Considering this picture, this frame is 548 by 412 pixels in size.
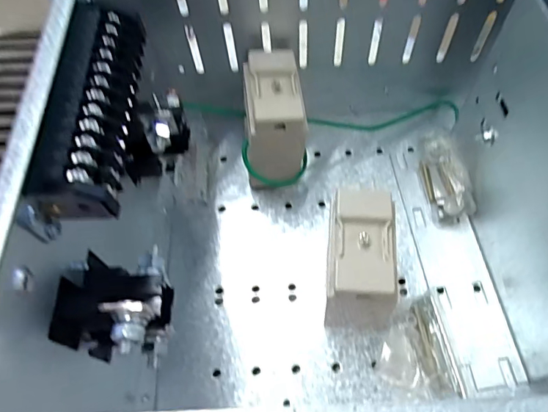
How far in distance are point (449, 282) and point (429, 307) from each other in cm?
2.7

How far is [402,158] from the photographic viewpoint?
13.64 inches

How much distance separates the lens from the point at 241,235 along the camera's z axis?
0.33 meters

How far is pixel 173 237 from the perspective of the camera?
32.5 centimetres

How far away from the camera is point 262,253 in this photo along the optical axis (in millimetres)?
320

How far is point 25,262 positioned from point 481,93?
0.27m

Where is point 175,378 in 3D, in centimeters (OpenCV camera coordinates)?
(-6.1, 10.8, 28.3)

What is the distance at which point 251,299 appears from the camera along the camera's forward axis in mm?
305

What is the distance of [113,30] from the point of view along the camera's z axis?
0.22 meters

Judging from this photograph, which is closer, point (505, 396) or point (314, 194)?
point (505, 396)

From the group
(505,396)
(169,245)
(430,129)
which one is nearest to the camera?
(505,396)

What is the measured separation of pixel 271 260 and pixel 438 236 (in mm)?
122

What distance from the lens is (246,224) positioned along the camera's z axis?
1.086 ft

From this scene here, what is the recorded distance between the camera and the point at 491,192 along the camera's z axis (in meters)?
0.29

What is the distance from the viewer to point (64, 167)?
0.18 m

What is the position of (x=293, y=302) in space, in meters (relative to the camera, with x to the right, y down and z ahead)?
(0.014, 0.066, 0.302)

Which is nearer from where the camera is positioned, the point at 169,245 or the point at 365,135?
the point at 169,245

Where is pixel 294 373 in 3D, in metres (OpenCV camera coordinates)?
(0.013, 0.106, 0.282)

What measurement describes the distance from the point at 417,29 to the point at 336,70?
64mm

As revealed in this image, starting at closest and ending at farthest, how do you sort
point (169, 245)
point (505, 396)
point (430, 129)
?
point (505, 396) → point (169, 245) → point (430, 129)

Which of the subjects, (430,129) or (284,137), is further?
(430,129)

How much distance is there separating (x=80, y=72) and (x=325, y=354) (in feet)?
0.70

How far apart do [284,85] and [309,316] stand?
153mm
